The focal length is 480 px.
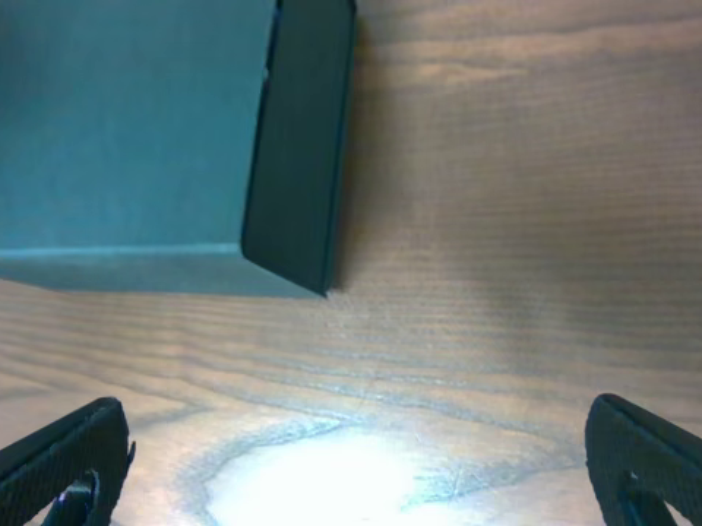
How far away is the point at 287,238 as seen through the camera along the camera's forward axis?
0.662 ft

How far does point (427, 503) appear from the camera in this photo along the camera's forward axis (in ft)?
0.680

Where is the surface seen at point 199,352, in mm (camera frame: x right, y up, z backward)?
(-84, -50, -265)

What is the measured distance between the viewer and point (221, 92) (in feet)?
0.615

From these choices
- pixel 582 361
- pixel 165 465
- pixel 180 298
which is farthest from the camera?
pixel 180 298

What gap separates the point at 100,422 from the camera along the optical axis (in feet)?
0.291

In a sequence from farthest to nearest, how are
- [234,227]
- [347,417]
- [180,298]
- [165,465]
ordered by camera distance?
[180,298] → [165,465] → [347,417] → [234,227]

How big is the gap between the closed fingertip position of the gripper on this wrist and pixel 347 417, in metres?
0.139

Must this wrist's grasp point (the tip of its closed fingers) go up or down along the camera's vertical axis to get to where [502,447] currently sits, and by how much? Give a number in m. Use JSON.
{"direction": "down", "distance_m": 0.045}

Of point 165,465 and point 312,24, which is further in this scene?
point 165,465

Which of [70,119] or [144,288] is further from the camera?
[144,288]

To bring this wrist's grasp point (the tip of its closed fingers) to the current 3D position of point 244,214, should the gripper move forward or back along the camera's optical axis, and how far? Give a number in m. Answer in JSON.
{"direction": "forward", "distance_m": 0.075}

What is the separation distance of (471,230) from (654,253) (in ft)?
0.257

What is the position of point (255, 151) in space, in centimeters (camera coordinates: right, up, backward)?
(-3.6, 4.2, -17.7)

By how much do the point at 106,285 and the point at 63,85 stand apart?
106 mm

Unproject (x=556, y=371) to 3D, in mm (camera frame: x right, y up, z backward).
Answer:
(89, -47, -204)

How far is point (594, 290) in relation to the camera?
0.207 m

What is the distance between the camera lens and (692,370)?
0.188 meters

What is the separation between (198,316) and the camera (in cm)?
27.1

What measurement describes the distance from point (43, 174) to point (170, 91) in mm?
74

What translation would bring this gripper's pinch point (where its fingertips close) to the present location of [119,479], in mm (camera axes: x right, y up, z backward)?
(-46, -10, 0)

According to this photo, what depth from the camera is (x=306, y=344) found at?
24.5 cm

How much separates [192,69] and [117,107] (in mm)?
40

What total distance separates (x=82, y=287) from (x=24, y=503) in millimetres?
238

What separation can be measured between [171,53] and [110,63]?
0.036m

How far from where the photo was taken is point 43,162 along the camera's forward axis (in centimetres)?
21.6

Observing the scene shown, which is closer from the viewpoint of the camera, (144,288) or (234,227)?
(234,227)
